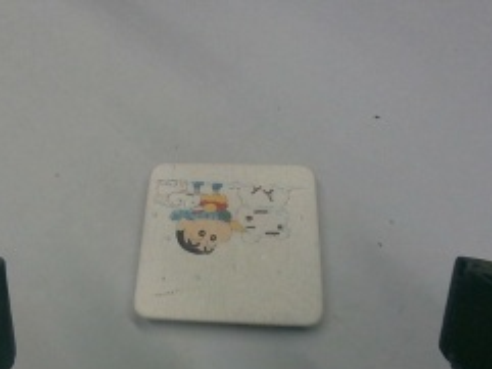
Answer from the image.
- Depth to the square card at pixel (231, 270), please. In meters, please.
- 0.141 m from the camera.
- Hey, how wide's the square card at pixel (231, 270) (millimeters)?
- Looks like 58 mm.
